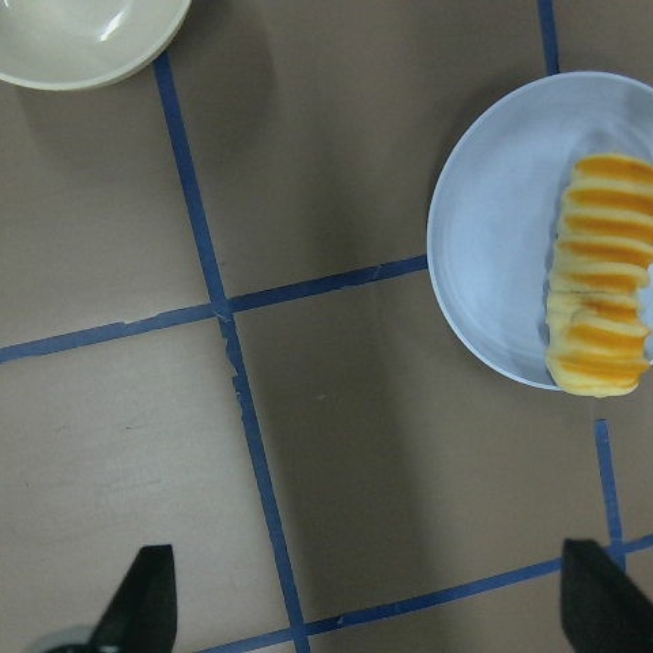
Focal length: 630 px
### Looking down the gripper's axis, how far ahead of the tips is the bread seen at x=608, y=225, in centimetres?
Around 23.7 cm forward.

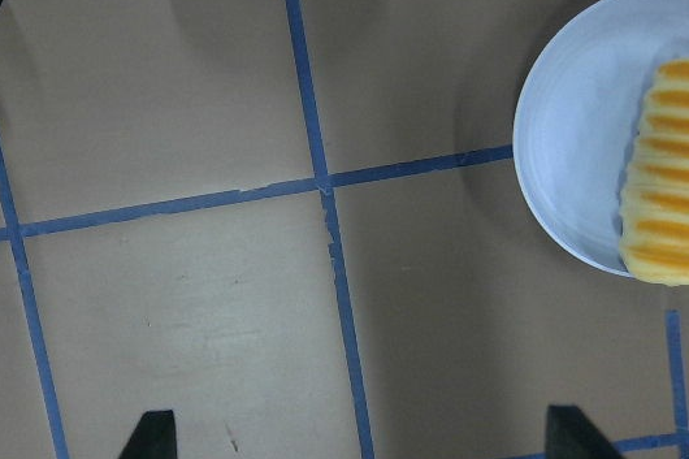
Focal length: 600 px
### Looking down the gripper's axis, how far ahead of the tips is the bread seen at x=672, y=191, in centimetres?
Around 24.0 cm forward.

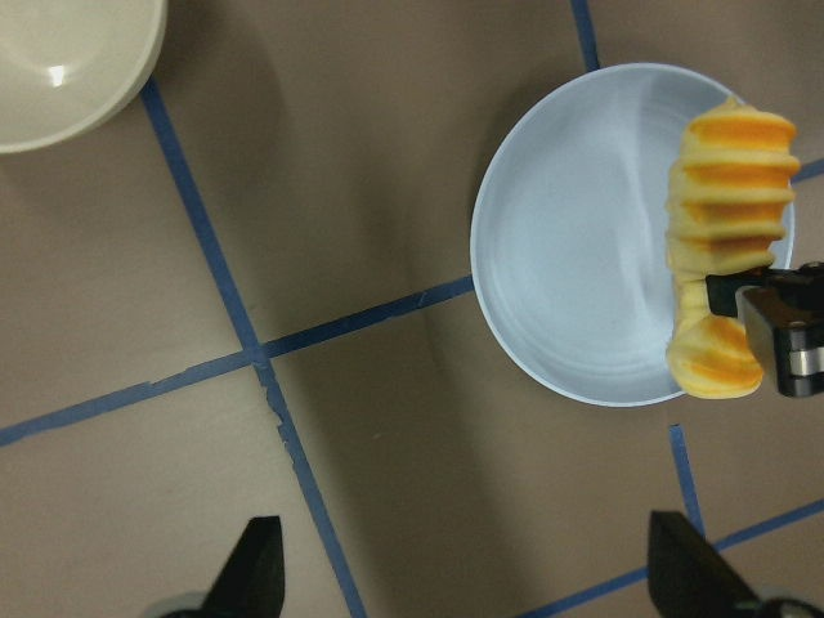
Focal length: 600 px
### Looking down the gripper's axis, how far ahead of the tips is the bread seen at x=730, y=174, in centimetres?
Around 13.1 cm forward.

